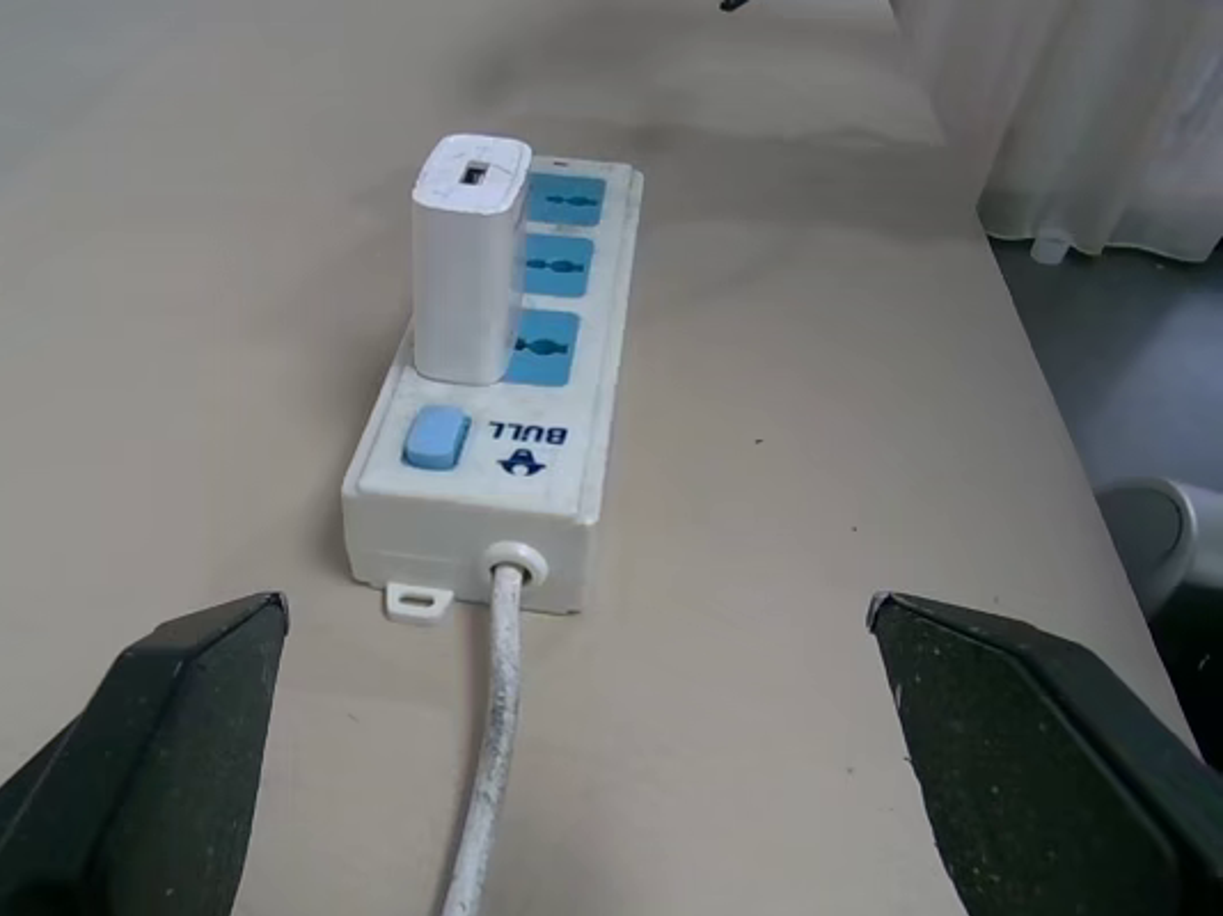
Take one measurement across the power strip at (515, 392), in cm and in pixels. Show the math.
Physical span ≈ 5.5 cm
Edge pixels: (388, 377), (615, 405)
Span in pixels = √((615 − 388)² + (405 − 377)²) = 229 px
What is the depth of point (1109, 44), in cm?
108.6
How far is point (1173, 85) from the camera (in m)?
1.11
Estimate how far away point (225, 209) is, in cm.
33.5
